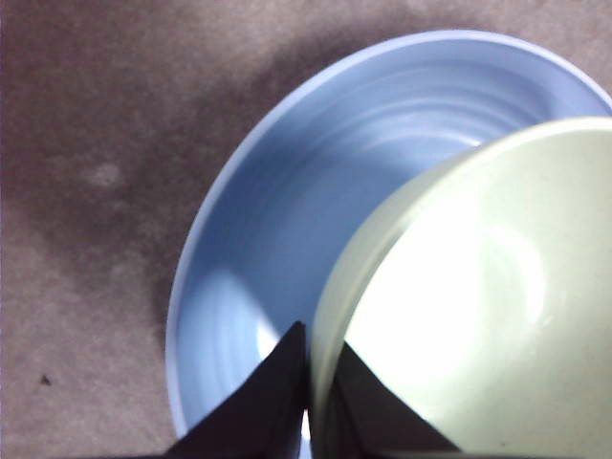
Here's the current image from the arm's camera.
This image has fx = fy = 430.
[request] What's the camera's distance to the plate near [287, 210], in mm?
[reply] The camera is 152 mm from the plate near [287, 210].
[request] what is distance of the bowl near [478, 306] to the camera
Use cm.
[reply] About 16.9 cm.
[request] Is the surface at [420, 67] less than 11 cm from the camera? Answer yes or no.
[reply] No
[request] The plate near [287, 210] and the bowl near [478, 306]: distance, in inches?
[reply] ~3.3 in
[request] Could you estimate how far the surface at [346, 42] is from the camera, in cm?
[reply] I'd say 15.8 cm.
